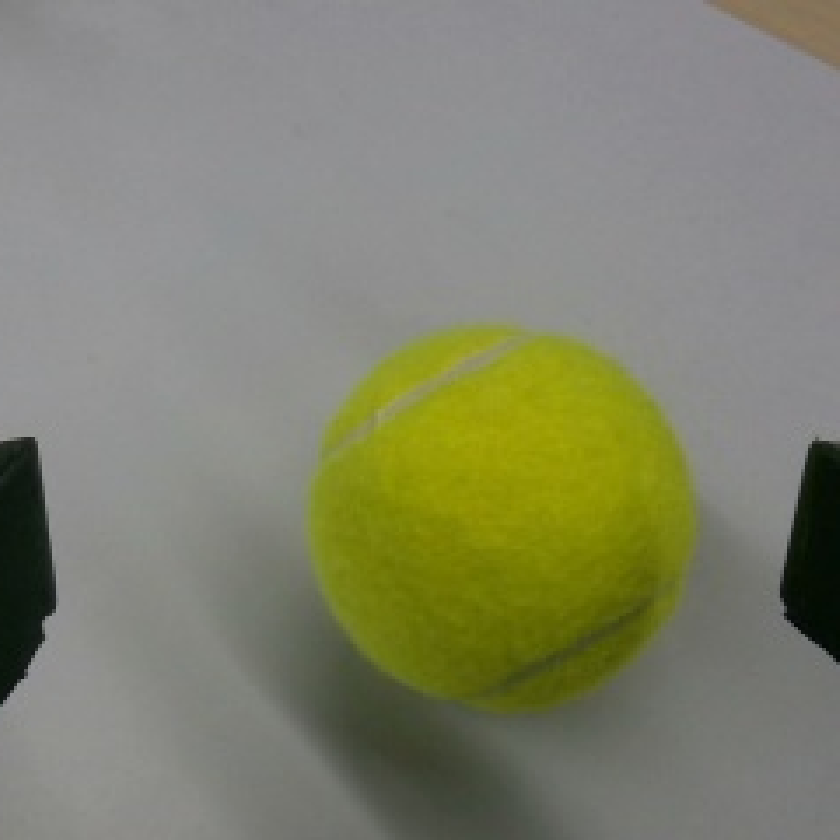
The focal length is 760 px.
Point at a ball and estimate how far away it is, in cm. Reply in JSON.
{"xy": [505, 516], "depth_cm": 10.6}
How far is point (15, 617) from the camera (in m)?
0.080
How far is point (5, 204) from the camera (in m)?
0.218
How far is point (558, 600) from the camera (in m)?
0.105
